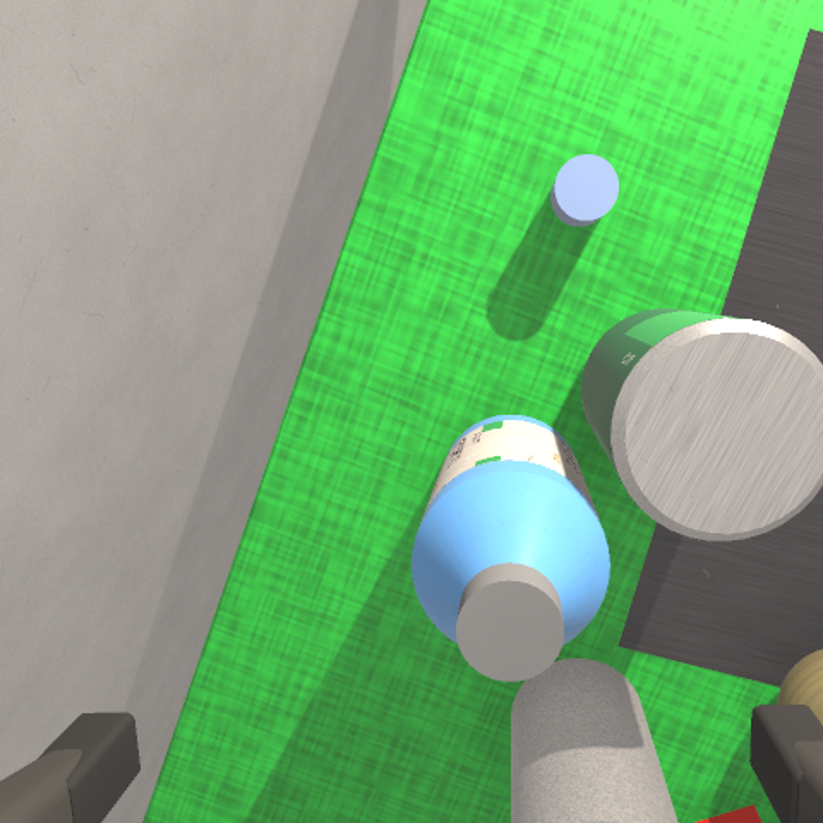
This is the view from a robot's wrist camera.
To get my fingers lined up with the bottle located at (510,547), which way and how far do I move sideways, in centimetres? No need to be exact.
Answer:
1 cm to the right.
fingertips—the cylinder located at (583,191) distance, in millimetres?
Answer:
Around 240 mm.
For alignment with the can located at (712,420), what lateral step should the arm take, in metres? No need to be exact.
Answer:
0.08 m to the right.
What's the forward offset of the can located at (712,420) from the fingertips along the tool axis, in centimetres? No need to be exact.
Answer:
Around 13 cm.
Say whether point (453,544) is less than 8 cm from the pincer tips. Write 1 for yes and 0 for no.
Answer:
0
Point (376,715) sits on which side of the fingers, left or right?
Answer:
Left.
